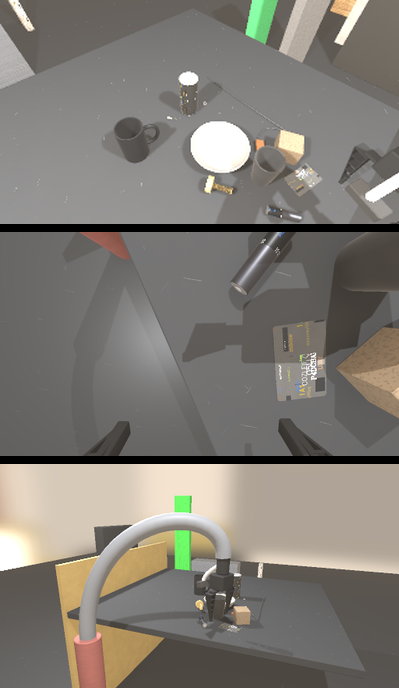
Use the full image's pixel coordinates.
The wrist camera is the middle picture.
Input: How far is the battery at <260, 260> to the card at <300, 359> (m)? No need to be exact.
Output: 0.11 metres
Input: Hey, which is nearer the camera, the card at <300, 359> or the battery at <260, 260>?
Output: the battery
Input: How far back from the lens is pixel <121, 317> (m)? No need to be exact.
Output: 0.81 metres
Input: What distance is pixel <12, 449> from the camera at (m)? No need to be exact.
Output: 0.96 metres
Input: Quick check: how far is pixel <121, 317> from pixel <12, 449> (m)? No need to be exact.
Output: 0.98 metres
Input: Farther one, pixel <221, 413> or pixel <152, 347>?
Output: pixel <152, 347>
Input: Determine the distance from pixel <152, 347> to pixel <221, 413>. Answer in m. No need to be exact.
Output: 0.68 metres
